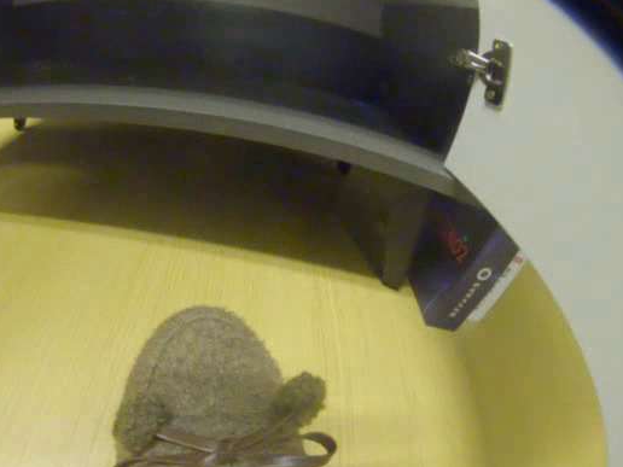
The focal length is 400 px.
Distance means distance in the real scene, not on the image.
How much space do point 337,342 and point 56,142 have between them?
44.0cm

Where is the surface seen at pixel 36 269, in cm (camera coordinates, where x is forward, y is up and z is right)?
(22.0, -2.3, -18.9)

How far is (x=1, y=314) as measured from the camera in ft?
0.577

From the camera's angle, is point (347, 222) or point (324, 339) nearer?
point (324, 339)

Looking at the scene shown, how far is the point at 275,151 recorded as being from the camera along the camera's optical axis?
0.567 m

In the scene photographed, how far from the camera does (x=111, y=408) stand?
0.157 metres

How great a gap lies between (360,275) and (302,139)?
0.488 ft

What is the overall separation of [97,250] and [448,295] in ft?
0.937

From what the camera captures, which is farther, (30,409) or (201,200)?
(201,200)

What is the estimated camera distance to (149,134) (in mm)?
508

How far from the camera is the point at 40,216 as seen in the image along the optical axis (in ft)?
0.900

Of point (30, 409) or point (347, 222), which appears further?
point (347, 222)

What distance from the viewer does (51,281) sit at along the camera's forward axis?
0.707 feet

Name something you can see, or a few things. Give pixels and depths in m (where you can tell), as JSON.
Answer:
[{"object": "open shoe cabinet", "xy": [176, 104], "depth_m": 0.248}, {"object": "yellow wooden floor", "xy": [30, 273], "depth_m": 0.215}, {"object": "dark label", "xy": [467, 268]}]

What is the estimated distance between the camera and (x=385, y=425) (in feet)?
0.711

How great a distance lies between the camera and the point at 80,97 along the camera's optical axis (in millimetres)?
230

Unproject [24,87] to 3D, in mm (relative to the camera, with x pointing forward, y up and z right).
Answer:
(240, 156, -210)

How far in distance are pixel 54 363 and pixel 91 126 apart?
468 millimetres
